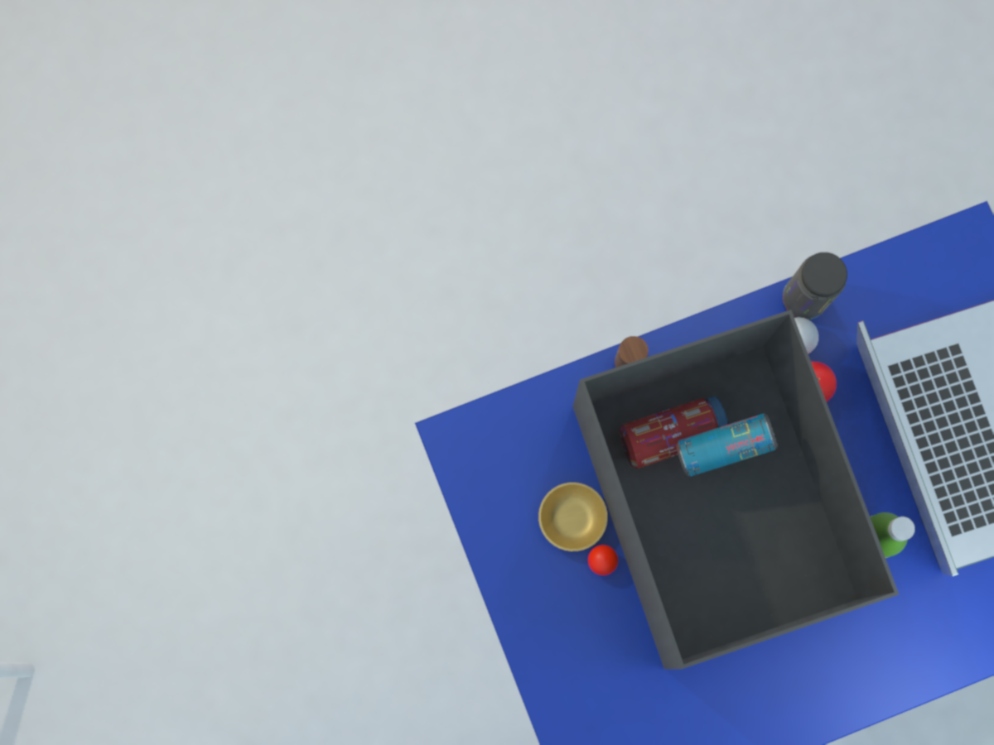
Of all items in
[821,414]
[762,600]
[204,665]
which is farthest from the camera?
[204,665]

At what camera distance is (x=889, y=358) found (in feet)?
7.577

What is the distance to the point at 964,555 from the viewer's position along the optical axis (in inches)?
88.82

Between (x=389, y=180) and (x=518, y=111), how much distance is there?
307mm

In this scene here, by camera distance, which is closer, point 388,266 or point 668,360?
point 668,360

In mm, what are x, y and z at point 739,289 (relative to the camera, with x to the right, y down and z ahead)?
(498, -171, 3237)

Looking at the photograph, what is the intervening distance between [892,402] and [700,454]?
0.273 m

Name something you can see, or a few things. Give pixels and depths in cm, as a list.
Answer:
- jar (669, 429): 223.3 cm

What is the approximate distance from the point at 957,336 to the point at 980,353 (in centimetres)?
4.2

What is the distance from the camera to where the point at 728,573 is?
226.1 cm

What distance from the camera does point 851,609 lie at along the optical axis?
6.682 ft

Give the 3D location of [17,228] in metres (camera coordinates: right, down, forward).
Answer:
(-0.995, -0.300, 3.266)

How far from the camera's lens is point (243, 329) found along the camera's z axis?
3.225 metres

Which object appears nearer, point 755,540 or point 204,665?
point 755,540

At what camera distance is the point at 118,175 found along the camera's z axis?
129.38 inches

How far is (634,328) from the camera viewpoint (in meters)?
3.222

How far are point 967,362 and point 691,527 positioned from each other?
47.4cm

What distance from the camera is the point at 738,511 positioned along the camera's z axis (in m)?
2.278
